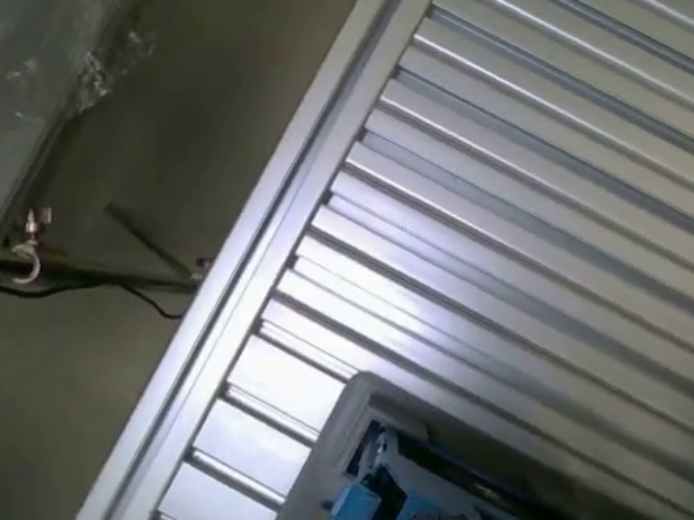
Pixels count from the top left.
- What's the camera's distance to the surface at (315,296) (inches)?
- It's roughly 13.4 in from the lens.
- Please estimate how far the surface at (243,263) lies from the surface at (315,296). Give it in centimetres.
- Best guess: 4.4 cm.
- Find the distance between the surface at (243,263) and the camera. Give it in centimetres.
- Close to 34.7 cm.
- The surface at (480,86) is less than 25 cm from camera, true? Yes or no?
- no
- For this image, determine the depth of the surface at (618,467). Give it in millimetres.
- Somewhere near 314 mm.
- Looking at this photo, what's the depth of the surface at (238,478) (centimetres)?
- About 33.3 cm from the camera.
